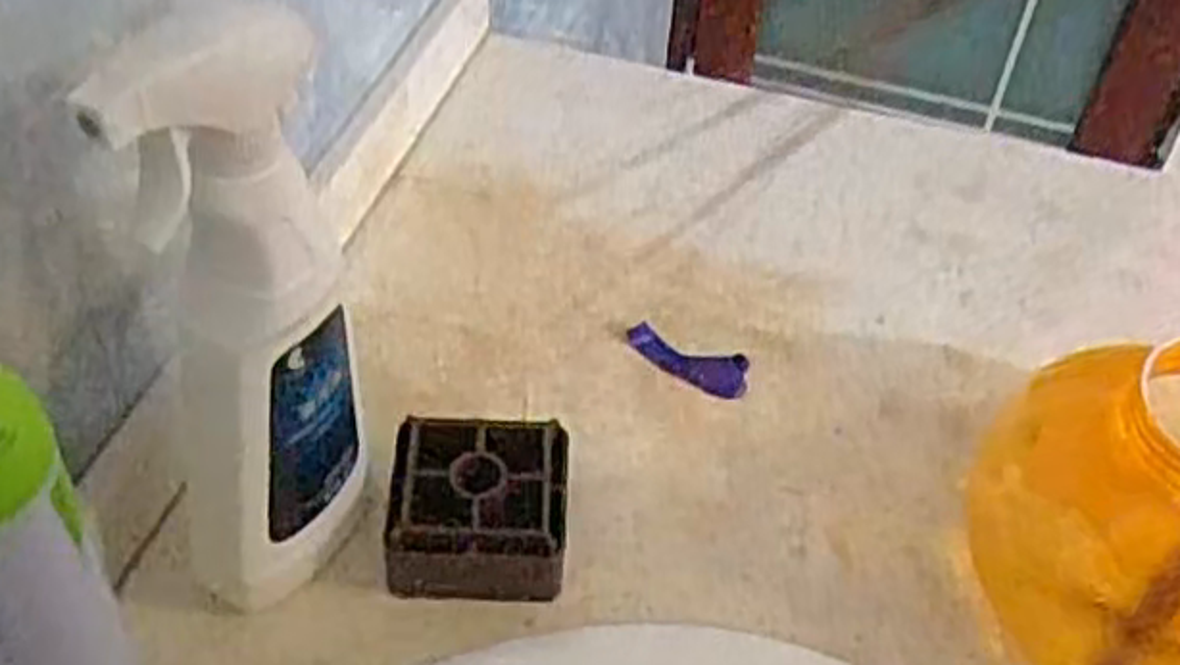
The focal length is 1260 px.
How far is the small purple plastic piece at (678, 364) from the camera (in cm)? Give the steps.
Endpoints: (626, 340), (747, 381)
True span ≈ 6.8 cm
Span in the image = √((747 − 626)² + (381 − 340)²) = 128 px
Depth = focal length × true span / span in the image = 1260 × 6.8 / 128 = 66.9 cm
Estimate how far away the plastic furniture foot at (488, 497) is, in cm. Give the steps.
Endpoints: (387, 508), (567, 508)
True span ≈ 8.1 cm
Span in the image = 567 − 387 = 180 px
Depth = focal length × true span / span in the image = 1260 × 8.1 / 180 = 56.7 cm
